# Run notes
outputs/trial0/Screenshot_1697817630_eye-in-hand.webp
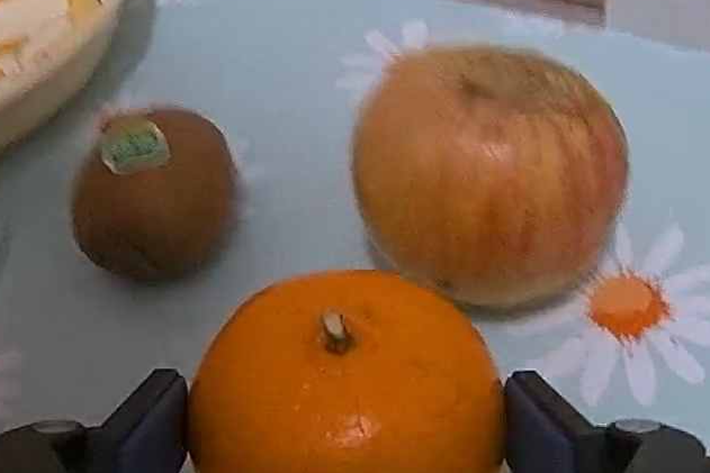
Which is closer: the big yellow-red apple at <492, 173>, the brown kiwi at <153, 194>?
The big yellow-red apple.

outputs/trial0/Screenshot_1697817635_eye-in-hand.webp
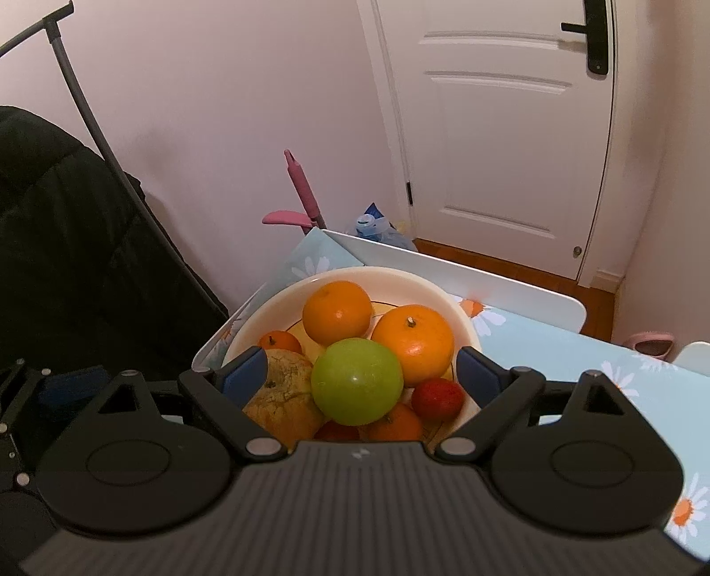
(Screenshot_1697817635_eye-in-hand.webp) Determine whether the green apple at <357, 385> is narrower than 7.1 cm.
Yep.

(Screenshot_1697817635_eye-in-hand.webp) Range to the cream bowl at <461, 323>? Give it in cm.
24.0 cm.

